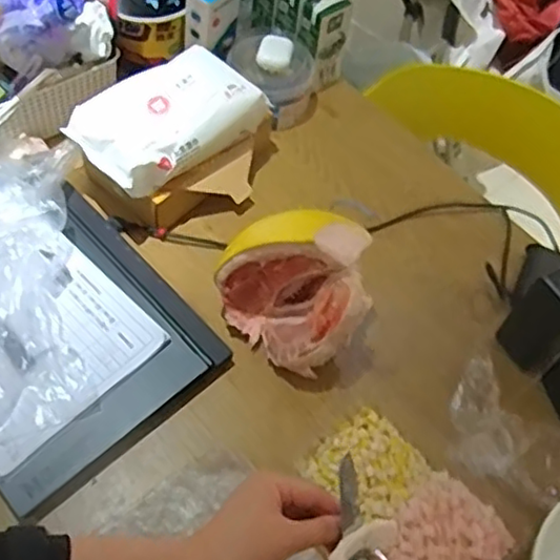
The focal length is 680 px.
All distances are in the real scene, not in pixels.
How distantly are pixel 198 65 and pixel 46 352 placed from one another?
373mm

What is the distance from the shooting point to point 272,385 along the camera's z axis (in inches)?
28.72

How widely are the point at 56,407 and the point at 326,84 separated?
0.585 meters

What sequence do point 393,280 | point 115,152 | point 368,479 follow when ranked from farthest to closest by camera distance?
1. point 393,280
2. point 115,152
3. point 368,479

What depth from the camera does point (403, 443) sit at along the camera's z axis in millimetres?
695

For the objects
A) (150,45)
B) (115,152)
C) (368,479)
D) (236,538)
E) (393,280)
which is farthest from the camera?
(150,45)

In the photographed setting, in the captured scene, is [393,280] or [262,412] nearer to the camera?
[262,412]

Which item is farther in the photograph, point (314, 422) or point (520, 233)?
point (520, 233)

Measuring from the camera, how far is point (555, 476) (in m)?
0.683

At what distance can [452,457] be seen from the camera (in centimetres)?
68.4

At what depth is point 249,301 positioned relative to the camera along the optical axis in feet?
2.376

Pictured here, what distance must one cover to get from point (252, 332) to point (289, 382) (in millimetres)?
67

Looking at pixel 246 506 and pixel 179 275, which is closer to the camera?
pixel 246 506

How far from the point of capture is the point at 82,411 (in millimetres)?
665

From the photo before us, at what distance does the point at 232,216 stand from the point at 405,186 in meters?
0.238

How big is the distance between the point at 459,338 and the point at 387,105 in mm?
430

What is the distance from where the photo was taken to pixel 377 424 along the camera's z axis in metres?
0.701

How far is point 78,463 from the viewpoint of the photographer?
641 mm

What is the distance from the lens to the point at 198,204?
2.706 feet

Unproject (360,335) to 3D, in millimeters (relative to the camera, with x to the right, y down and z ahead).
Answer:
(89, 62, 771)

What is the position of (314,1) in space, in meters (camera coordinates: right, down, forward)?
(0.043, -0.364, 0.881)

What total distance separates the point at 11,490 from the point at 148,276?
26.0 cm

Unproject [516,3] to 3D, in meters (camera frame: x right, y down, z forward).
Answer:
(0.458, -0.540, 1.340)
